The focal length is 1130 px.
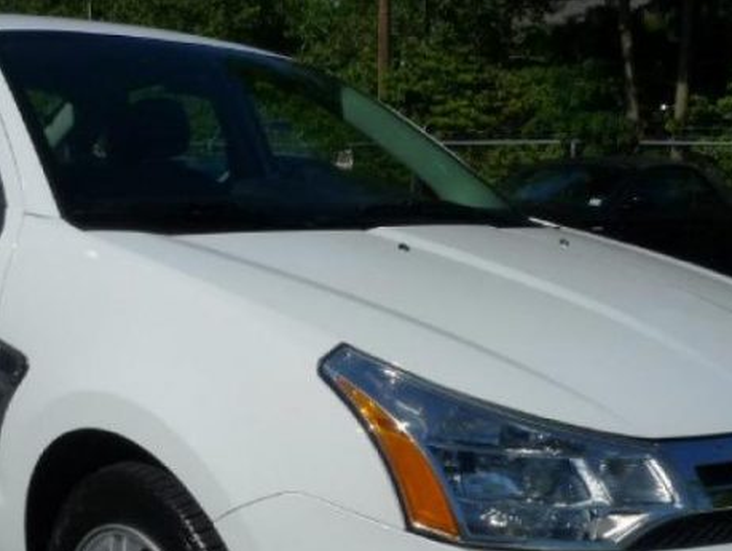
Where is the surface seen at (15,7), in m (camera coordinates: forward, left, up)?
(32.02, 9.73, 7.37)

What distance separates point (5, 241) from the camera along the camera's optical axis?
2.51m

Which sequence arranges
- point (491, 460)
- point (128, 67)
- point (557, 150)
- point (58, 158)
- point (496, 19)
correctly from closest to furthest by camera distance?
1. point (491, 460)
2. point (58, 158)
3. point (128, 67)
4. point (557, 150)
5. point (496, 19)

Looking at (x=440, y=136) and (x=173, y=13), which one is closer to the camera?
(x=440, y=136)

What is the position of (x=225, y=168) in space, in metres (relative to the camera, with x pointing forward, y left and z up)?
(3.06, 0.38, 0.28)

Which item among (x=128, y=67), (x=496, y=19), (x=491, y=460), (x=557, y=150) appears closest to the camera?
(x=491, y=460)

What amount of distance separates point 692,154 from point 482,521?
1495cm

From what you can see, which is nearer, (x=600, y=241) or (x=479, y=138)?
(x=600, y=241)

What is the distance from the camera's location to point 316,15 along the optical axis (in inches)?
1107

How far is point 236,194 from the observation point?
2832 millimetres

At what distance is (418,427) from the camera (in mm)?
1823

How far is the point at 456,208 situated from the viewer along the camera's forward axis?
128 inches

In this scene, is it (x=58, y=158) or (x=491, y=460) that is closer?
(x=491, y=460)

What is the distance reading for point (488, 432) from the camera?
1832 millimetres

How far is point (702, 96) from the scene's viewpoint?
20865 millimetres

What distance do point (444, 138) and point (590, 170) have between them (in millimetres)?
11025

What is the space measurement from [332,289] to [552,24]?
866 inches

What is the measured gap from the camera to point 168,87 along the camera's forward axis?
126 inches

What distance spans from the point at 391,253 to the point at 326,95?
1.21 meters

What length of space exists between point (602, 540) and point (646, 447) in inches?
7.2

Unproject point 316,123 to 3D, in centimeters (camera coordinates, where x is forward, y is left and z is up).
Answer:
(345, 15, 45)

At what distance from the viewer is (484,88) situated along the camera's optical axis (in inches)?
873

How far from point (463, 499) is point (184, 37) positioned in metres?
2.21
